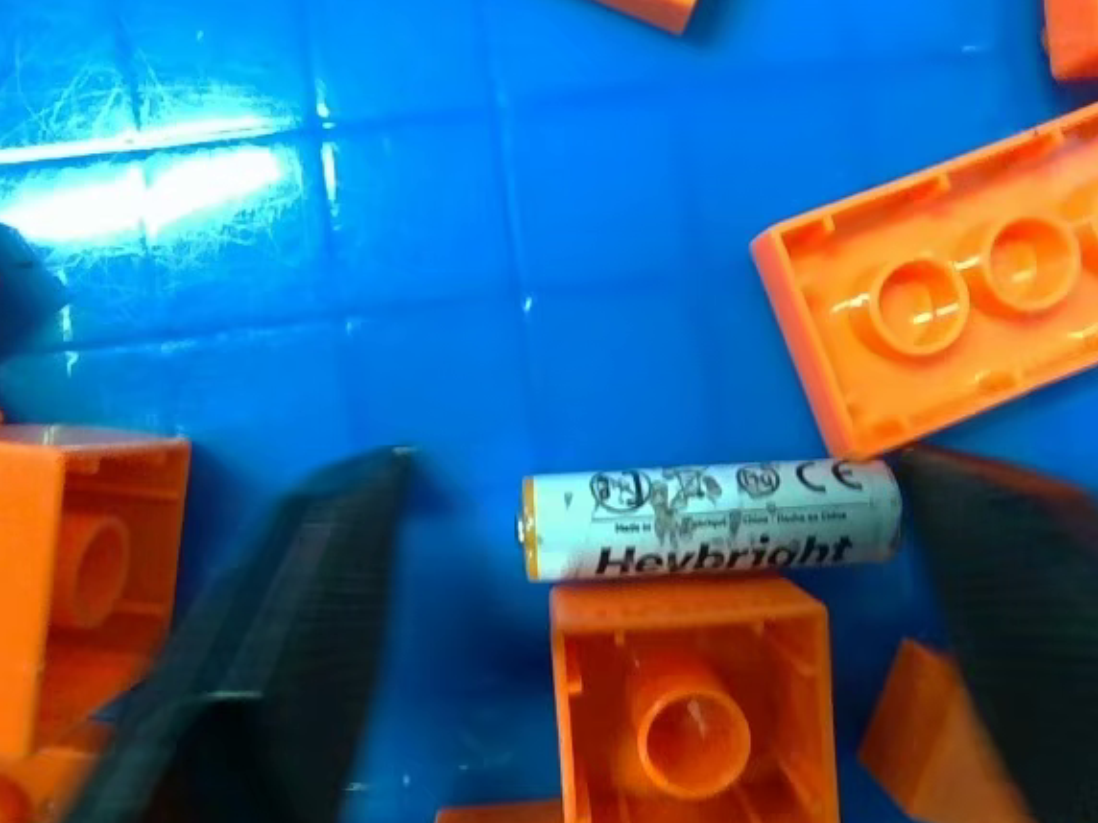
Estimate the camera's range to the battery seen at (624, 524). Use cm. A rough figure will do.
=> It's 10cm away.
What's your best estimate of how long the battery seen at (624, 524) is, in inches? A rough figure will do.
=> It measures roughly 2in.
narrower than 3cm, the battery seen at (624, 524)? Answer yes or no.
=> Yes.
